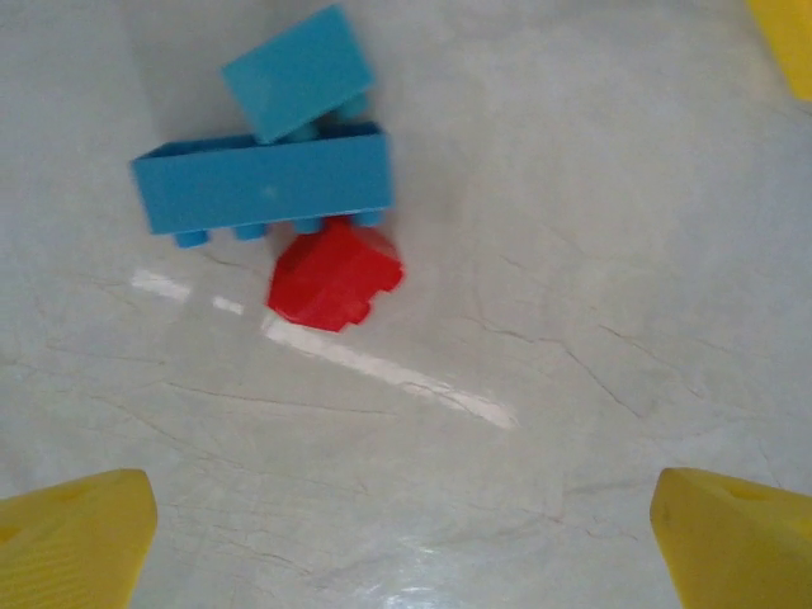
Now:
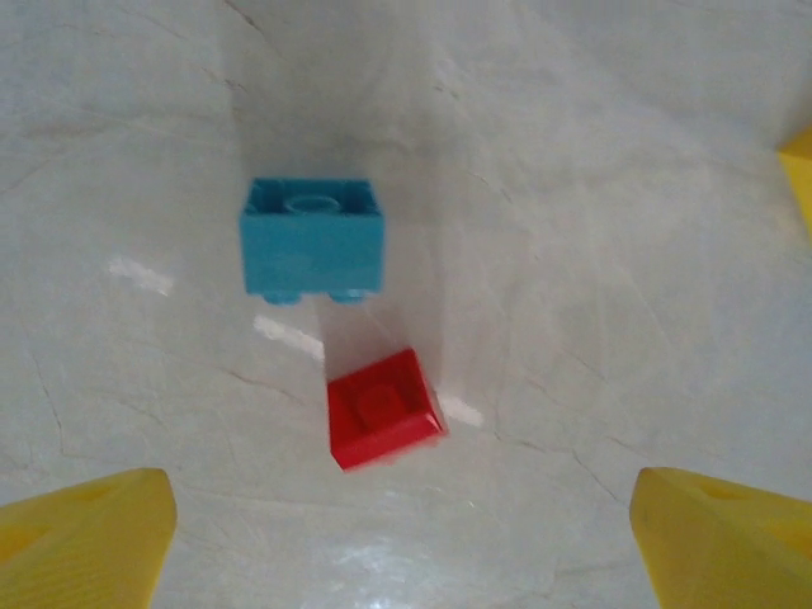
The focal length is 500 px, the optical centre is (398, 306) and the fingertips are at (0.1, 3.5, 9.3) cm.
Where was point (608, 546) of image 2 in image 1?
[617, 458]
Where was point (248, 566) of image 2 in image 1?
[240, 478]
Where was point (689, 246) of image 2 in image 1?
[654, 97]
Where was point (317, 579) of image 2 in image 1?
[313, 494]
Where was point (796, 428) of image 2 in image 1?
[803, 312]
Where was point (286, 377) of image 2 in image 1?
[257, 256]
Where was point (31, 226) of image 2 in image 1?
out of view
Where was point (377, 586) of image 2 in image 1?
[376, 504]
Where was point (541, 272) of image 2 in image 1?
[501, 129]
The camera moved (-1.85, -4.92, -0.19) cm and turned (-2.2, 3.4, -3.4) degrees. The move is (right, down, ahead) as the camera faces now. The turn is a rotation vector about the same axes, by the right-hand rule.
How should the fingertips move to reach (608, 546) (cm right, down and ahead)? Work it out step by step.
Same point in image 1: (617, 458)
Lens distortion: small
Corrected for the turn = (617, 458) rotated by (2.2, -3.4, 3.4) degrees = (572, 445)
Shift in y = 445 − 546 = -101 px
Pixels from centre = 445 − 306 = 139 px
Depth = (focal length × move down − pixels from centre × move ahead) / shift = (500 × (-4.92) − 139 × (-0.19)) / (-101) = (-2460 − (-26.41)) / (-101) = -2433.59 / (-101) = 24.1 cm
Right of the camera ≈ 10.2 cm
Down from the camera ≈ 11.7 cm
From the fingertips = (right, down, depth) − fingertips = (10.2, 11.7, 24.1) − (0.1, 3.5, 9.3) = (10.1, 8.2, 14.8) cm
Between the fingers? no
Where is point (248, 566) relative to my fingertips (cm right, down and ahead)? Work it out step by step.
Same point in image 1: (240, 478)
Lens distortion: small
Corrected for the turn = (240, 478) rotated by (2.2, -3.4, 3.4) degrees = (199, 450)
Shift in y = 450 − 566 = -116 px
Pixels from centre = 450 − 306 = 144 px
Depth = (focal length × move down − pixels from centre × move ahead) / shift = (500 × (-4.92) − 144 × (-0.19)) / (-116) = (-2460 − (-27.36)) / (-116) = -2432.64 / (-116) = 21.0 cm
Right of the camera ≈ -6.4 cm
Down from the camera ≈ 11.1 cm
From the fingertips = (right, down, depth) − fingertips = (-6.4, 11.1, 21.0) − (0.1, 3.5, 9.3) = (-6.5, 7.6, 11.7) cm
Between the fingers? no
